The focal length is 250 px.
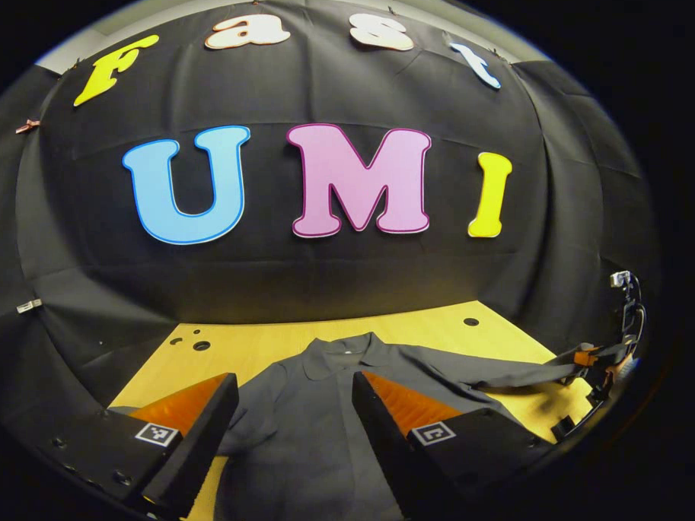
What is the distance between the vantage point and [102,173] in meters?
0.12

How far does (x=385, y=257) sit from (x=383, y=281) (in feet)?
0.11

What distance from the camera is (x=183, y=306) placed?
20.8 centimetres

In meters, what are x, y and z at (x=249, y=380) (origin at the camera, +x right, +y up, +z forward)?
(-0.075, -0.112, 0.164)

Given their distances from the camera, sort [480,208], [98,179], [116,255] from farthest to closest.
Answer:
[480,208] → [116,255] → [98,179]

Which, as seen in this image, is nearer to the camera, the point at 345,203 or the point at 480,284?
the point at 345,203

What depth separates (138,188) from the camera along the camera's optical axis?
138mm

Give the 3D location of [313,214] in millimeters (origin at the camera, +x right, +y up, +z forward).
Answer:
(-27, 43, 196)

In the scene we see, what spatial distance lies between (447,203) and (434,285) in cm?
11.0

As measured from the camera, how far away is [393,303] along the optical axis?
279 millimetres

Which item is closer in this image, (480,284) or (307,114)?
(307,114)

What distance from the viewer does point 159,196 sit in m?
0.15

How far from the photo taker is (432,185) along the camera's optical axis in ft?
0.71

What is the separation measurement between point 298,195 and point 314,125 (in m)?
0.07

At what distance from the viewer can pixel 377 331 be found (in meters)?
0.25

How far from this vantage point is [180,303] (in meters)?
0.20

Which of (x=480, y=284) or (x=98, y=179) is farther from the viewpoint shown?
(x=480, y=284)

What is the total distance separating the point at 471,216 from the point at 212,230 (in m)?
0.26

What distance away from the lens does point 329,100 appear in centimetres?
15.9

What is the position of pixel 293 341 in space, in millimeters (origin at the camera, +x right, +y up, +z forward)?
(-52, -93, 228)

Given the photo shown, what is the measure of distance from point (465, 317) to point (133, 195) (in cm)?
39.1

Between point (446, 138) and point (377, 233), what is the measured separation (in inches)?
5.29

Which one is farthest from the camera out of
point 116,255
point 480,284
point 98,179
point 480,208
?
point 480,284
